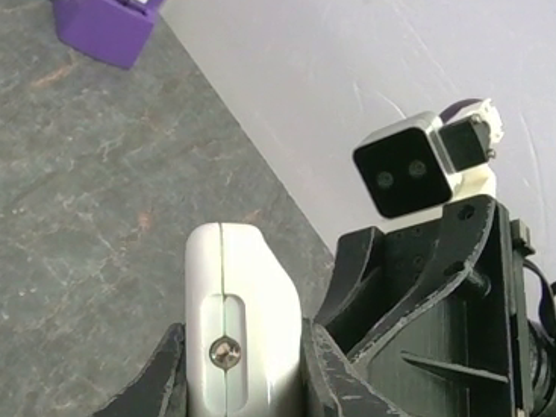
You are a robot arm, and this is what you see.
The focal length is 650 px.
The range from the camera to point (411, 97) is 80.9 centimetres.
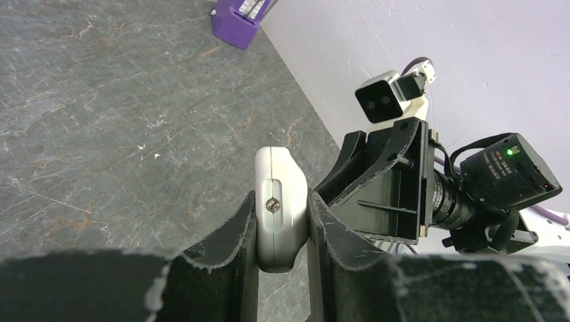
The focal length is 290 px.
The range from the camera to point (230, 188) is 50.0 centimetres.
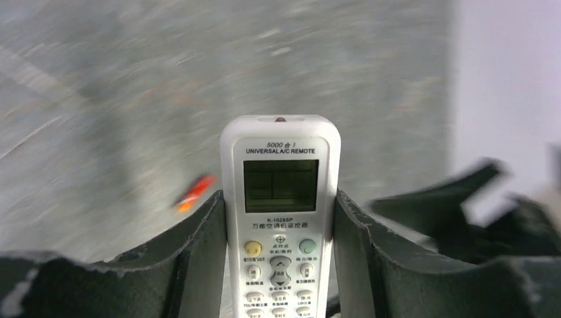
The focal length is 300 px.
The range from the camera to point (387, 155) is 51.4 centimetres.
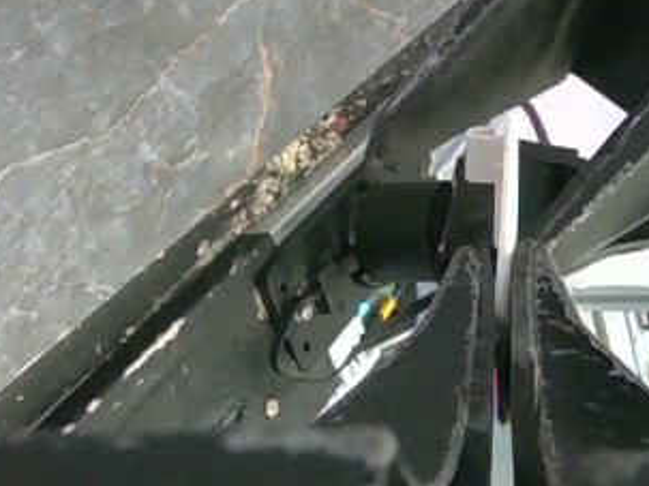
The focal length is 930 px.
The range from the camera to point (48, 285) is 41.6 centimetres.
